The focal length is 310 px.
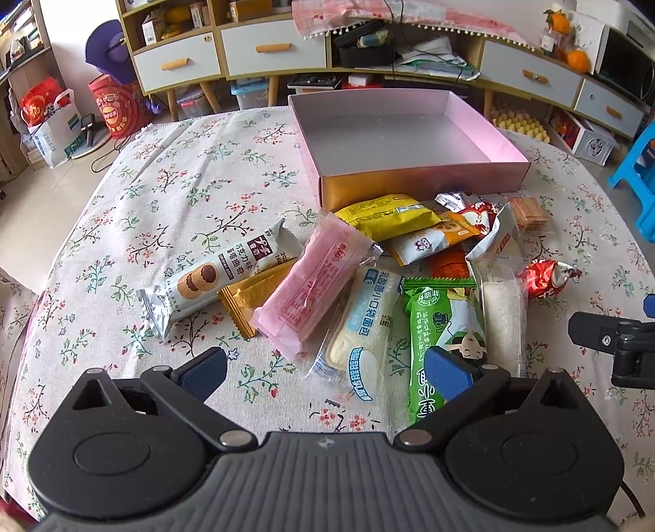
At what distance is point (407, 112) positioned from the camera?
40.1cm

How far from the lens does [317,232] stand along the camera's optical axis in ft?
0.698

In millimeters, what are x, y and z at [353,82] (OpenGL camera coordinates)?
(103, 718, -946)

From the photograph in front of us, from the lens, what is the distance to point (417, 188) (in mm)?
279

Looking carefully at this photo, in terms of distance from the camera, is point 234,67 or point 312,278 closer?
point 312,278

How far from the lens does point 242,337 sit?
8.63 inches

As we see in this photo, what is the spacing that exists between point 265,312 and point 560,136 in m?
1.585

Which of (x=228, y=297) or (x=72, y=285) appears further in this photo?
(x=72, y=285)

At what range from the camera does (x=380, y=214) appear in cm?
23.8

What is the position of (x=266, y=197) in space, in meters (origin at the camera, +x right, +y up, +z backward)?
(-0.060, 0.083, -0.301)

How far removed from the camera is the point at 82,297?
242 mm

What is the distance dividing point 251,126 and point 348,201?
8.88 inches

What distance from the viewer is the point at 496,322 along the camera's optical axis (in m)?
0.187

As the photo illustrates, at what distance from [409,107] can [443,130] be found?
0.205ft

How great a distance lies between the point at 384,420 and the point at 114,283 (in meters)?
0.271

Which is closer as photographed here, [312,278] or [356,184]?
[312,278]

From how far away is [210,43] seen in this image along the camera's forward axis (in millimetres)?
784

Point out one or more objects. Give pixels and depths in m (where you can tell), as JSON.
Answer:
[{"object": "shallow pink box", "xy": [413, 180], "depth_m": 0.270}, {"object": "orange-gold wrapper", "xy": [249, 297], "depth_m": 0.221}, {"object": "clear bread packet", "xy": [364, 327]}, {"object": "yellow packet", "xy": [388, 215], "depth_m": 0.236}, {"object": "floral tablecloth", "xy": [171, 197], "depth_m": 0.313}, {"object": "silver cookie packet", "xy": [221, 272], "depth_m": 0.223}]
